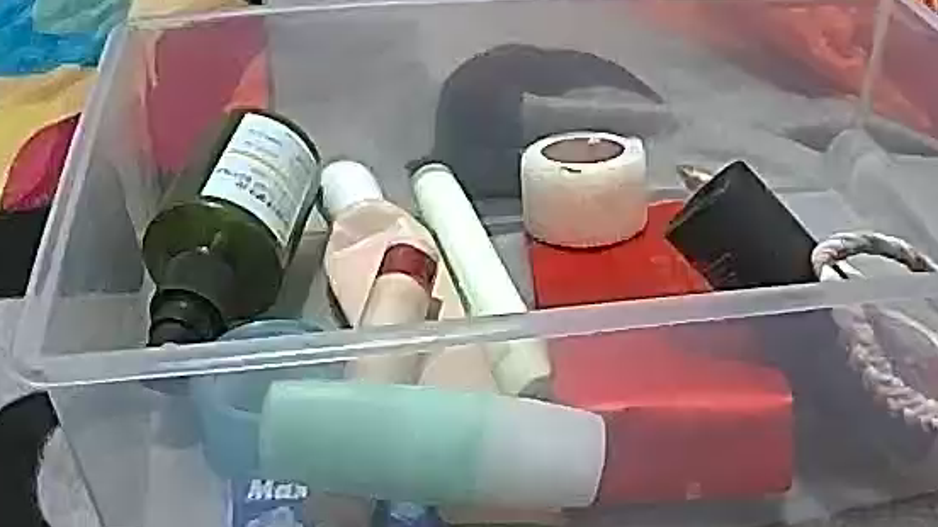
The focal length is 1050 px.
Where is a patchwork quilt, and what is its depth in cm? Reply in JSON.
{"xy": [33, 12], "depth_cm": 64.8}
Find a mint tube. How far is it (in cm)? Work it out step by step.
Location: (406, 449)
Endpoints: (256, 437), (603, 463)
Span in pixels = √((603 - 256)² + (463 - 437)²) = 348 px
Real span ≈ 7.0 cm
Distance from the camera = focal length × real span / span in pixels = 1050 × 7.0 / 348 = 21.1 cm
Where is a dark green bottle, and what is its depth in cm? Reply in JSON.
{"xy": [237, 208], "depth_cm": 26.7}
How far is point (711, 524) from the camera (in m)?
0.235
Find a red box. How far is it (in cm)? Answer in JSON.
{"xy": [687, 412], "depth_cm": 20.7}
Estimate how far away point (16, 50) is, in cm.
61.8
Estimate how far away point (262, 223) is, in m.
0.271
